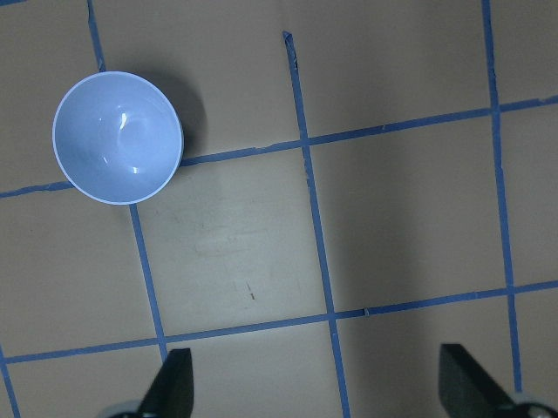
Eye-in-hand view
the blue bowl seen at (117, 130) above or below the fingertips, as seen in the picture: Above.
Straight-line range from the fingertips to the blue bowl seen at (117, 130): 0.447 m.
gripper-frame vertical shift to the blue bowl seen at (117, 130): Up 0.119 m.
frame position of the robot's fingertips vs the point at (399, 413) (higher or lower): Higher.
